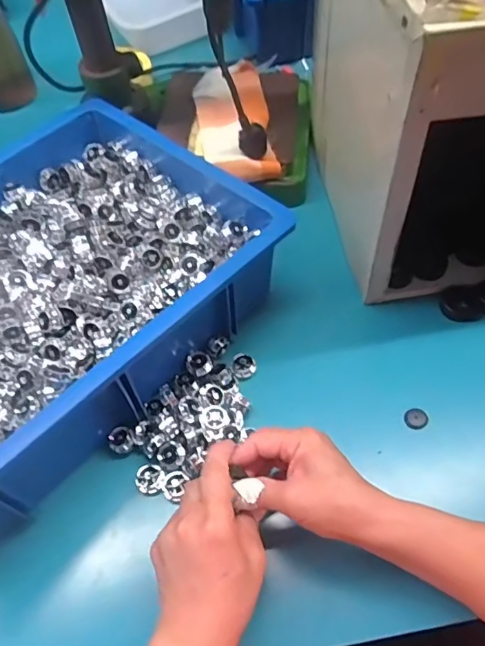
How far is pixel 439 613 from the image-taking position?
0.38 m

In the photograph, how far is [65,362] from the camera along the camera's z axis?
1.469 ft

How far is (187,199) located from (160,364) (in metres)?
0.19

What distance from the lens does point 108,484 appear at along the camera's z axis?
449mm

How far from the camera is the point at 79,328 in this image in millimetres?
482

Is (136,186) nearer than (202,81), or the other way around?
(136,186)

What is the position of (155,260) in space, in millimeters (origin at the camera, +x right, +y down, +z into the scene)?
(-92, -62, 535)

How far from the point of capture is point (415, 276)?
565 mm

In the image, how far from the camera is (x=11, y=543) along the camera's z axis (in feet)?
1.37

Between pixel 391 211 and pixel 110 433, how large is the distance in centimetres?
32.6

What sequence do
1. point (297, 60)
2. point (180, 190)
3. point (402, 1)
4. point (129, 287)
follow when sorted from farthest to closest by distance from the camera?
point (297, 60)
point (180, 190)
point (129, 287)
point (402, 1)

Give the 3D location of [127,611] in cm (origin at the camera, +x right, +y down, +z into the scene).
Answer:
(-9.8, 24.5, 40.5)

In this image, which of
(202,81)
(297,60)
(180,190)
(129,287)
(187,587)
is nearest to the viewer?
(187,587)

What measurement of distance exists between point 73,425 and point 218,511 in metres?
0.19

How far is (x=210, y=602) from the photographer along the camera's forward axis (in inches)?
12.55

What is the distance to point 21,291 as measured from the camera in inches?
19.17

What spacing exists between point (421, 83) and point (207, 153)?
312 millimetres

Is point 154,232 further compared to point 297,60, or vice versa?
point 297,60

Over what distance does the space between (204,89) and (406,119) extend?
1.294ft

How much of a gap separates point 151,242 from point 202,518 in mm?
326

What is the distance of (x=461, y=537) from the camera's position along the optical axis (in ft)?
1.11

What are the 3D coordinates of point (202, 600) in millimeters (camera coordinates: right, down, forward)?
(-27, 185, 319)

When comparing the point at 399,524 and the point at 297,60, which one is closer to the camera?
the point at 399,524
